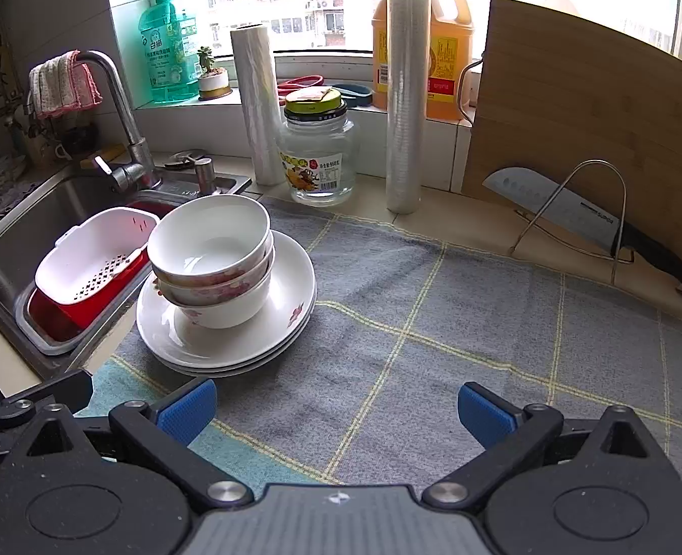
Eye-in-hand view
Between the spot at pixel column 494, row 417 and the spot at pixel column 213, row 247, the nearer to the camera turns out to be the spot at pixel column 494, row 417.
Between the spot at pixel column 101, row 153 and the spot at pixel column 293, row 359, the nearer to the camera turns out to be the spot at pixel column 293, row 359.
Between the spot at pixel column 636, row 240 and the spot at pixel column 442, row 487, the nearer to the camera turns out to be the spot at pixel column 442, row 487.
A string stretched from the spot at pixel column 442, row 487 to the spot at pixel column 636, row 240 would measure 17.6 inches.
The distance from the camera to the spot at pixel column 538, row 34 is 12.5 inches.
The actual distance between the spot at pixel column 538, row 34 and the spot at pixel column 213, row 247 is close to 17.0 inches.
